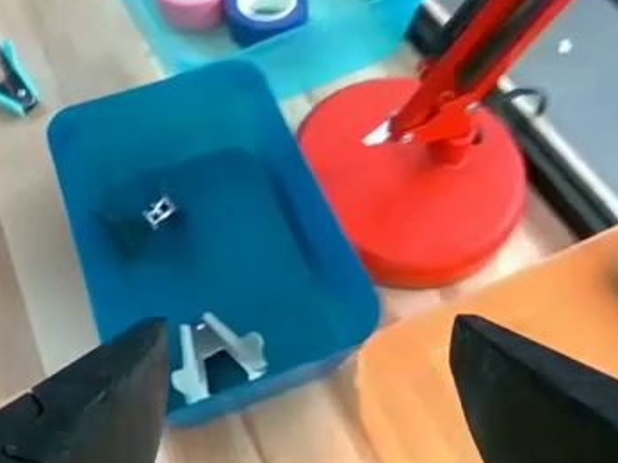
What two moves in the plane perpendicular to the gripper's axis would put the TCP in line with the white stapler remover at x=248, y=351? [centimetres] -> left 2.1 centimetres, then down 10.2 centimetres
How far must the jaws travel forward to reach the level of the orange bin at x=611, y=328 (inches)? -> 7.4 inches
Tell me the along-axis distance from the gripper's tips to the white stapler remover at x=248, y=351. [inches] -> 6.4 inches
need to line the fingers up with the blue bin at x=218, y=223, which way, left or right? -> left
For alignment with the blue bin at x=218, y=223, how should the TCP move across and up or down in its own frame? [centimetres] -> left 4.2 centimetres, then down 6.2 centimetres
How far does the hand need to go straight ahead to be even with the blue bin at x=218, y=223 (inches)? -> 9.8 inches
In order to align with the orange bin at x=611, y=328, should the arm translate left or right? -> right
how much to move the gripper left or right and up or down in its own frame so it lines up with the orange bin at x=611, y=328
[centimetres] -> right 18.2 centimetres, then down 10.3 centimetres
